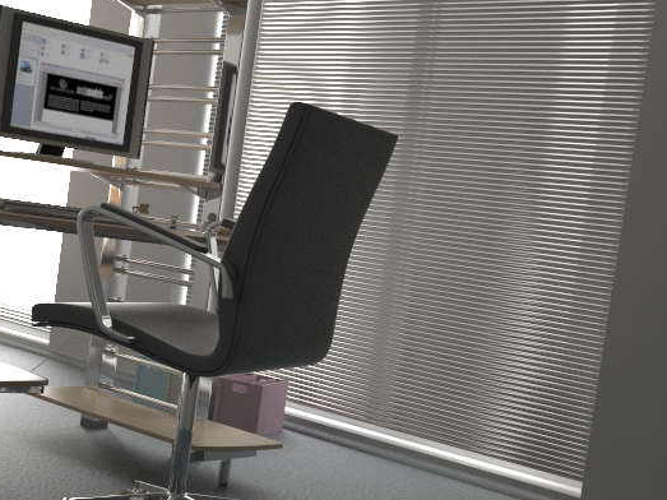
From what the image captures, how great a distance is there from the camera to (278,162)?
2.32m

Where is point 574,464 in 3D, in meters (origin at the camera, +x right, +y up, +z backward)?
(0.79, -0.71, -3.74)

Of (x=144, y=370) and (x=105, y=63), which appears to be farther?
(x=144, y=370)

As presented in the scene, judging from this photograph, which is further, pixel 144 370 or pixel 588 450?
pixel 144 370

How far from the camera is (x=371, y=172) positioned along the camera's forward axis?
8.79ft

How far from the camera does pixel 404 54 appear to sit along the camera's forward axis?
4.28 metres

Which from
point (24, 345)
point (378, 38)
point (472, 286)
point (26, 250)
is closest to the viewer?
point (472, 286)

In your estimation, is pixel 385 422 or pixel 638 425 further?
pixel 385 422

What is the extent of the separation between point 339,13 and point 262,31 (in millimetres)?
411

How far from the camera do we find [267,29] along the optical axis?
4732 mm

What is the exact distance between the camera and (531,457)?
3.84 m

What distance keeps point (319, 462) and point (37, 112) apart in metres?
1.50

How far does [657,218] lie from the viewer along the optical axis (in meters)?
3.56

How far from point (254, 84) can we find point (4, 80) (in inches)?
64.0

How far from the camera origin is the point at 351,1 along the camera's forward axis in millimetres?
4466

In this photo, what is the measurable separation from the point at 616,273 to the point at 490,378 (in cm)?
61

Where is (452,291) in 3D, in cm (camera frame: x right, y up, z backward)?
(42, -15, -408)

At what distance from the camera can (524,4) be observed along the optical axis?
13.1 feet

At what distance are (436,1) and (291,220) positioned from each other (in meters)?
2.02

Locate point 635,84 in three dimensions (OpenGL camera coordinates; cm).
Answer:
(97, 53, -371)

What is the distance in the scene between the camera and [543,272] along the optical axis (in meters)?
3.87

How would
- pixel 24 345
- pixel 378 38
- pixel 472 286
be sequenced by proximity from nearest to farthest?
1. pixel 472 286
2. pixel 378 38
3. pixel 24 345

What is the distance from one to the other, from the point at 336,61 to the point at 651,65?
52.2 inches
